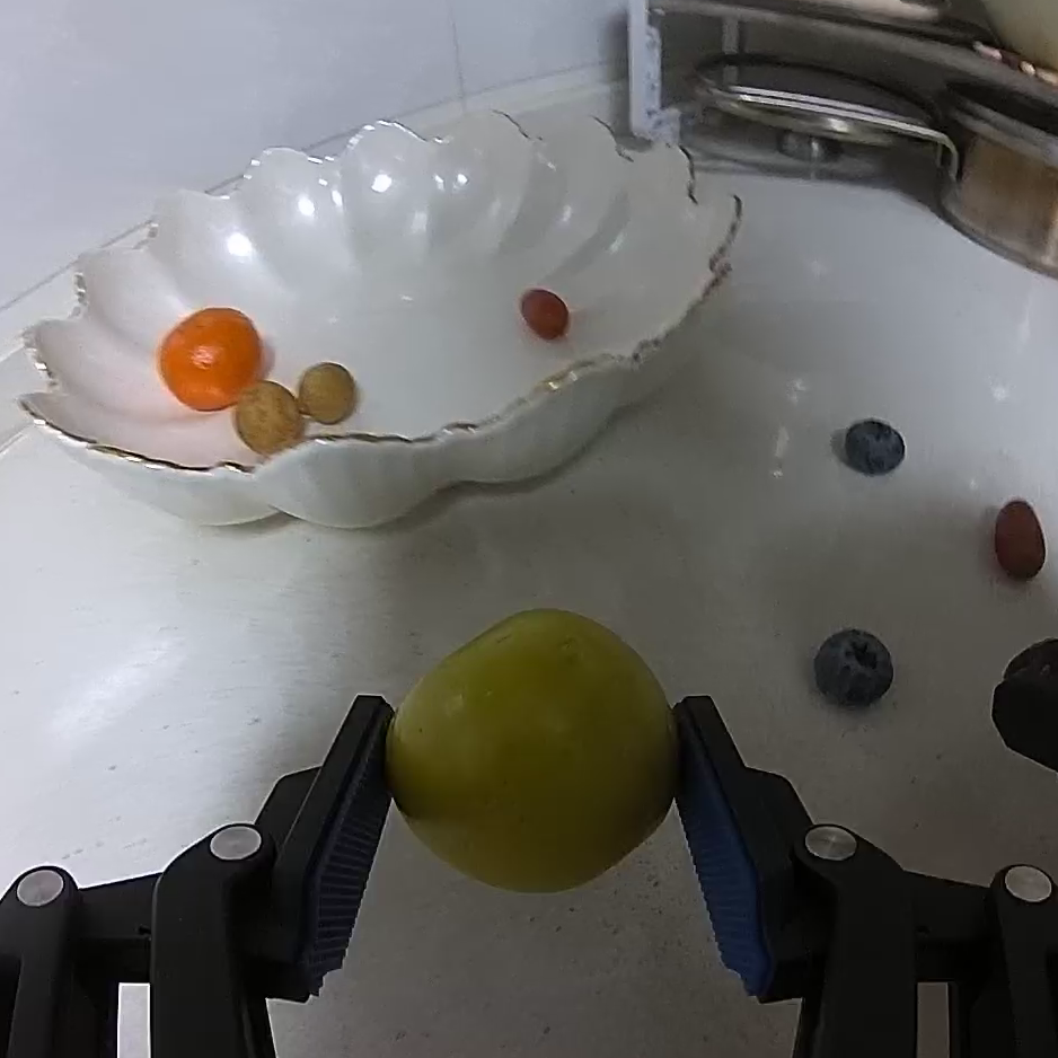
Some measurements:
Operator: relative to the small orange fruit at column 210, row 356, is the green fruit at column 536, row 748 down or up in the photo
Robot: down
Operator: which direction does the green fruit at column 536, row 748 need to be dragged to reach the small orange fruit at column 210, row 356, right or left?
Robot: left
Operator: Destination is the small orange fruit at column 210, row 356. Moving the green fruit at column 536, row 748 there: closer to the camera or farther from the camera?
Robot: farther
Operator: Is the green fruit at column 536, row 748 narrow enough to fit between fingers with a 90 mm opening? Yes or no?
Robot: yes
